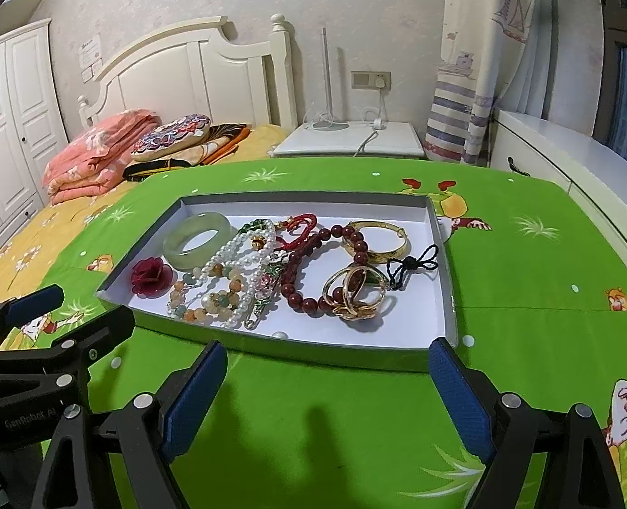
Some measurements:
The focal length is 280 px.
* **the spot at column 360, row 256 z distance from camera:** 21.5cm
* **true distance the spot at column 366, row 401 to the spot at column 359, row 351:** 3.4cm
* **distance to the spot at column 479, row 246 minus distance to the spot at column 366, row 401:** 9.1cm
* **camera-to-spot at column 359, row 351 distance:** 14.8cm
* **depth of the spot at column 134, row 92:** 119.0cm
